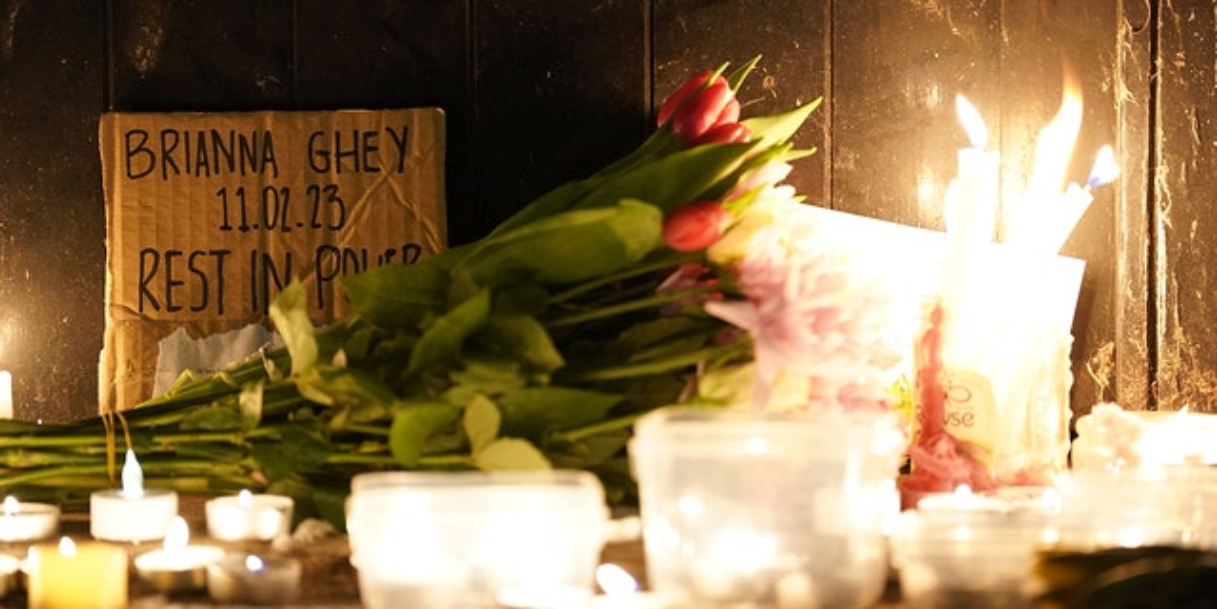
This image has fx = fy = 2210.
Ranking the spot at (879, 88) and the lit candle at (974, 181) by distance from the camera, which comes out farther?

The spot at (879, 88), by depth.

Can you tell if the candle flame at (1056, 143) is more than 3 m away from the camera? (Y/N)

N

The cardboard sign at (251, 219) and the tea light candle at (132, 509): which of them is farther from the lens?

It's the cardboard sign.

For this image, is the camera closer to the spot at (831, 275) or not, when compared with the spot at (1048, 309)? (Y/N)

Y

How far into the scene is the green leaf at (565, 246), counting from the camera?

Maybe 0.992 m.

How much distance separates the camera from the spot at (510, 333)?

Roughly 0.990 m.

